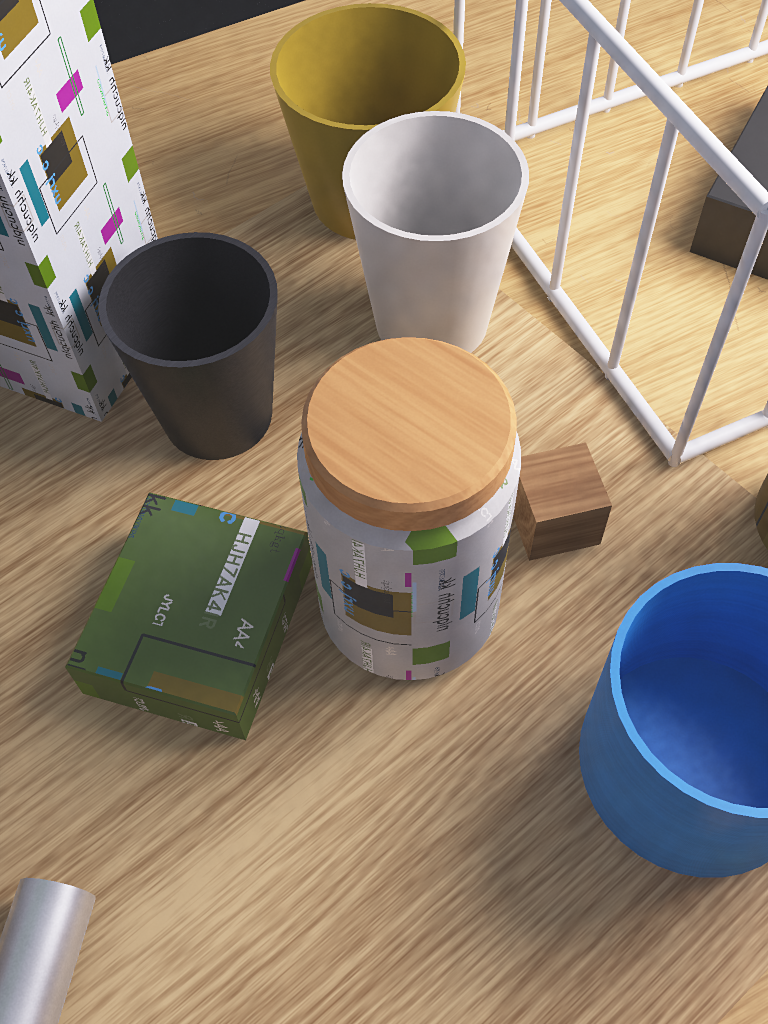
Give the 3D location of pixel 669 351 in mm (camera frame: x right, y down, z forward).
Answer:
(136, -76, 523)

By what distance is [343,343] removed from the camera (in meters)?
0.528

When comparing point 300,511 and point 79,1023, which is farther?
point 300,511

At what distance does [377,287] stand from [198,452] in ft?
0.353

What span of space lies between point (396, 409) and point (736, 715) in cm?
18.9

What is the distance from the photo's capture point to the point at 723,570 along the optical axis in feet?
1.227

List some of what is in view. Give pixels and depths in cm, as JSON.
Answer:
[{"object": "box", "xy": [193, 615], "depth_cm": 42.4}, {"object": "jar", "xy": [409, 503], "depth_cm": 32.8}]

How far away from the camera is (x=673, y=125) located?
389mm

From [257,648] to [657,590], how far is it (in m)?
0.149

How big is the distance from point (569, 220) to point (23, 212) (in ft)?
0.772

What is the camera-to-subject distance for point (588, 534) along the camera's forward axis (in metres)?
0.458

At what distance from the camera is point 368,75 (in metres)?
0.558

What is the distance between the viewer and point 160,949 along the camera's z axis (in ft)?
1.271

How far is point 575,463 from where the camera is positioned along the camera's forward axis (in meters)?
0.452

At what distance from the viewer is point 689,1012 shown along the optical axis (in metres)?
0.373

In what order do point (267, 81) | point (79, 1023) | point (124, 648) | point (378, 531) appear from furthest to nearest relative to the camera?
point (267, 81), point (124, 648), point (79, 1023), point (378, 531)

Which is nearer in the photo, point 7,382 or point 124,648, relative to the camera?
point 124,648

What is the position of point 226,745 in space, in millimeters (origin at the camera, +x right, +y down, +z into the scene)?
(-61, 90, 425)
